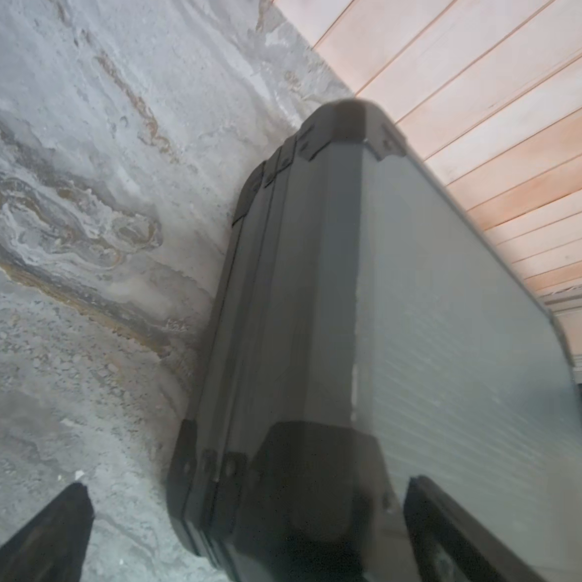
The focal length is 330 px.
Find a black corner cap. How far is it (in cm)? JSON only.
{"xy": [348, 121], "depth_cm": 16.4}
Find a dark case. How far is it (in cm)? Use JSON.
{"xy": [384, 357], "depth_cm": 12.7}
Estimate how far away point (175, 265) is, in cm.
19.8
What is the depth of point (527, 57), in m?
0.359
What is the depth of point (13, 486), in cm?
13.3
